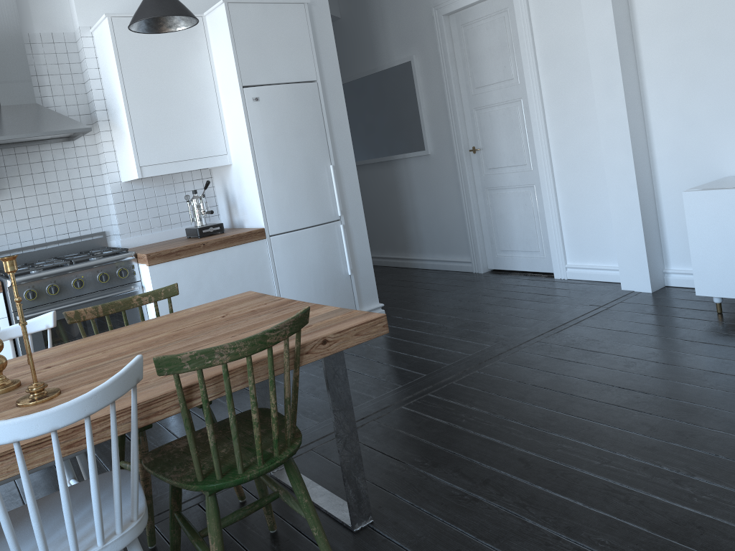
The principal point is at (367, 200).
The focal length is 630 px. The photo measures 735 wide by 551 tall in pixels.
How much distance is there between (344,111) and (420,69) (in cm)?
162

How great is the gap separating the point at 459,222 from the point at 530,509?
3968 millimetres

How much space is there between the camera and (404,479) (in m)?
2.40

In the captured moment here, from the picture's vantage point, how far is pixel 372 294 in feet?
15.5

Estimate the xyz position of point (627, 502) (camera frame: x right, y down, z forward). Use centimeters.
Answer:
(83, 97, 202)

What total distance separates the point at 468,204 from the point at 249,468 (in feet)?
14.0

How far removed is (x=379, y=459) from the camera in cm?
259

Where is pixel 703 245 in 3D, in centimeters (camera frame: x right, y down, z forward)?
(190, 25, 358)

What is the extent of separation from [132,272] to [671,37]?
3.71 metres

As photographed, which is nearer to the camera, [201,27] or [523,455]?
[523,455]

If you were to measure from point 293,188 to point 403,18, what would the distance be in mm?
2594

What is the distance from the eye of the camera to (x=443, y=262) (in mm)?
6205

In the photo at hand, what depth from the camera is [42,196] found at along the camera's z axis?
416 cm

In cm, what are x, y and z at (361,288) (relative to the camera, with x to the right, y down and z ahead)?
(-5, 65, 468)

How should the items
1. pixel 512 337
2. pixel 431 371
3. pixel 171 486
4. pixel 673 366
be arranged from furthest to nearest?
pixel 512 337 > pixel 431 371 > pixel 673 366 > pixel 171 486

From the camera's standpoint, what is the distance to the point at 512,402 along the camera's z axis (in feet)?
9.56

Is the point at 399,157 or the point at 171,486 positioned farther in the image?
the point at 399,157

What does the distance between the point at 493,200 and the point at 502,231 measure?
284mm

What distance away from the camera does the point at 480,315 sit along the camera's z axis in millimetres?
4436

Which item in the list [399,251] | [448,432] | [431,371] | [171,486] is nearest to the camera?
[171,486]

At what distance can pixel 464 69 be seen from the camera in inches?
221

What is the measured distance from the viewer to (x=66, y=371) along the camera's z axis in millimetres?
2014

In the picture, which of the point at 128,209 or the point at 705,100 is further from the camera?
the point at 128,209
